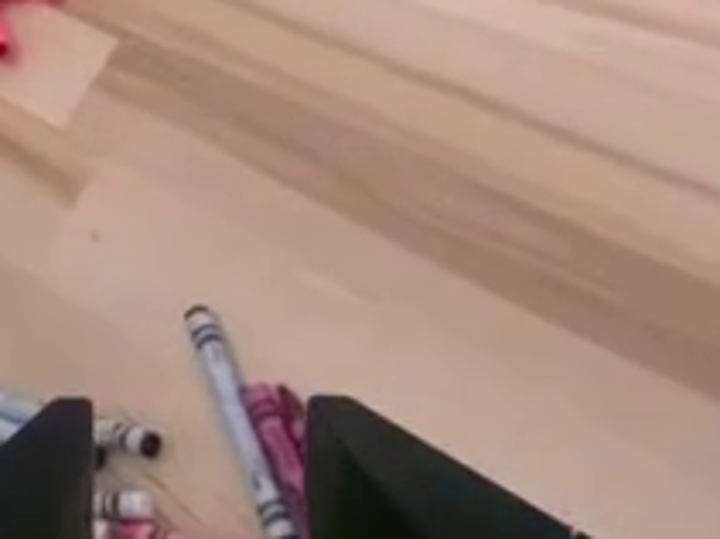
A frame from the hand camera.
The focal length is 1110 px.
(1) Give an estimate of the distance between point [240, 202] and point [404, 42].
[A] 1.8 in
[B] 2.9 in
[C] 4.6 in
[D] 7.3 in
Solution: [B]
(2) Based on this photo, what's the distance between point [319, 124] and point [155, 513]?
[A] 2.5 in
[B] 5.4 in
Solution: [B]
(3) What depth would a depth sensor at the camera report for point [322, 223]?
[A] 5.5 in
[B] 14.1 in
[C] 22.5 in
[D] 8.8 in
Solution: [B]
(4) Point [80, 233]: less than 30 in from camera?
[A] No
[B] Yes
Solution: [B]
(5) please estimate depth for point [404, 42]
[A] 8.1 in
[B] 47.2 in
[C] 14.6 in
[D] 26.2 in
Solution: [C]
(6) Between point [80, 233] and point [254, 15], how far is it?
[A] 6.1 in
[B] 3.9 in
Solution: [B]
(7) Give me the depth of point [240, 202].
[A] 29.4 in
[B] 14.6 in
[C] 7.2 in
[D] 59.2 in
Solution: [B]
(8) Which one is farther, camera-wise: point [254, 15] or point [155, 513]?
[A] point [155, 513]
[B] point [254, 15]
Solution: [B]
